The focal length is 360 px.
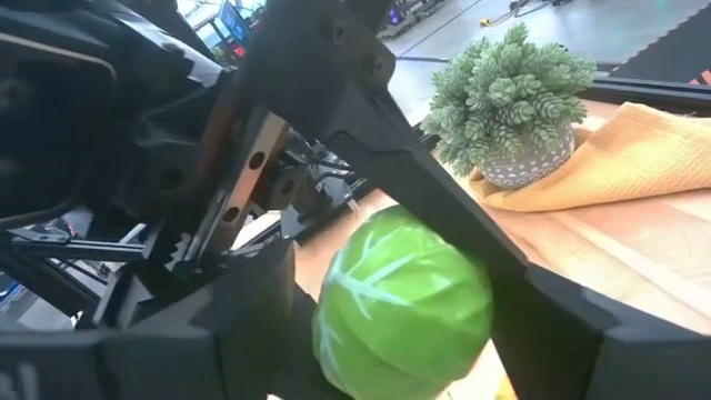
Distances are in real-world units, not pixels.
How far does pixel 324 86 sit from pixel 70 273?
0.589 m

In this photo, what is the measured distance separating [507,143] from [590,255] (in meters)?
0.108

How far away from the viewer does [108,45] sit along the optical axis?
0.090 meters

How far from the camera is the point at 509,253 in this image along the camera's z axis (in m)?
0.088

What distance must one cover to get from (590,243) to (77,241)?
616mm

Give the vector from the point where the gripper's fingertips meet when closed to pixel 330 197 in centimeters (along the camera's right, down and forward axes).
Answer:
(-4.7, -1.7, 43.8)

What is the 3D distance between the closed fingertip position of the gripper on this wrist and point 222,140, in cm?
6.5

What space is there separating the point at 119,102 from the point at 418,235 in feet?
0.293

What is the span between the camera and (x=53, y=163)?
9.3 centimetres

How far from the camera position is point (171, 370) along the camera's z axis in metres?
0.043

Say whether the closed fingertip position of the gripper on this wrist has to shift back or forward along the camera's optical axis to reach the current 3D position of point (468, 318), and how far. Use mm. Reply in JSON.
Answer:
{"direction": "back", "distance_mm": 22}

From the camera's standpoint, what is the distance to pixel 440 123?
13.16 inches

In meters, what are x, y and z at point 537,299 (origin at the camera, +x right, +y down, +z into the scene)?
(0.039, 0.022, 0.076)

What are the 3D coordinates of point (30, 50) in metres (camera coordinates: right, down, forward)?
(-0.069, -0.031, 0.076)

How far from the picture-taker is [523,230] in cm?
33.0

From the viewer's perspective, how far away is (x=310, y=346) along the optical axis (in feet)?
0.380

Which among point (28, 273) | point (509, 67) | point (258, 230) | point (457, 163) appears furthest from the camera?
point (258, 230)

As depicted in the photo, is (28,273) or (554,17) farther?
(554,17)

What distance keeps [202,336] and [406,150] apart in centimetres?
6.5

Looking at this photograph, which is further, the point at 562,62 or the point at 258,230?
the point at 258,230

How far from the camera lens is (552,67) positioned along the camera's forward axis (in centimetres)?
29.0

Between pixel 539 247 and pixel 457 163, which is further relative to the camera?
pixel 457 163

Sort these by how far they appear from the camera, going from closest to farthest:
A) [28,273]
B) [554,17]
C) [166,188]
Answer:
1. [166,188]
2. [28,273]
3. [554,17]

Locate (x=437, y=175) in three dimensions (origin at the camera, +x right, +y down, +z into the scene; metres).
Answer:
(0.022, -0.006, 0.095)

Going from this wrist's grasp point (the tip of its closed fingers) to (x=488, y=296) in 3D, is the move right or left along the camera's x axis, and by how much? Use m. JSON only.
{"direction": "right", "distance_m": 0.024}

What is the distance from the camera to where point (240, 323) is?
62 mm

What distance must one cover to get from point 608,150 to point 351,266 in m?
0.319
